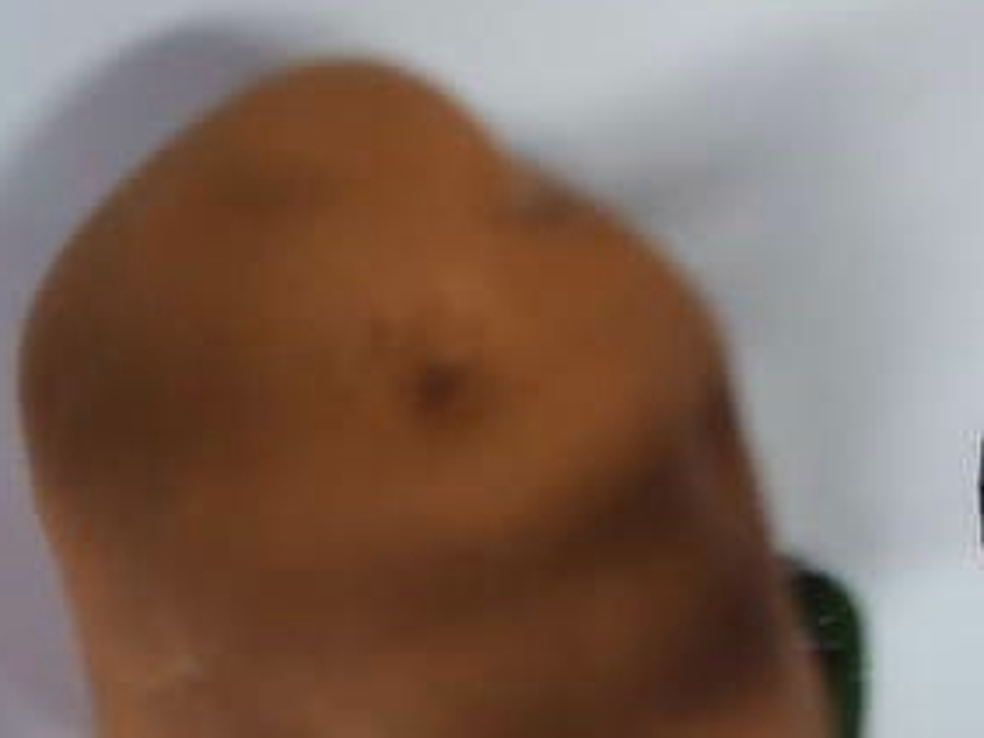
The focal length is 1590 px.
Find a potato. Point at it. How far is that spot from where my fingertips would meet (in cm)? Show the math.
Where the fingertips would meet: at (466, 534), depth ≈ 12.3 cm
Potato: at (411, 540), depth ≈ 13.1 cm
Ahead = object depth - fingertip depth = 13.1 - 12.3 = 0.8 cm
Right of the fingertips ≈ -0.4 cm
Down from the fingertips ≈ 0.2 cm
Total distance = sqrt(ahead^2 + right^2 + down^2) = sqrt(0.8^2 + (-0.4)^2 + 0.2^2) = 0.9 cm
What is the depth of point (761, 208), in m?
0.207
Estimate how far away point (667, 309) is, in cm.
15.2
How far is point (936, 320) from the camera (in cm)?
21.0
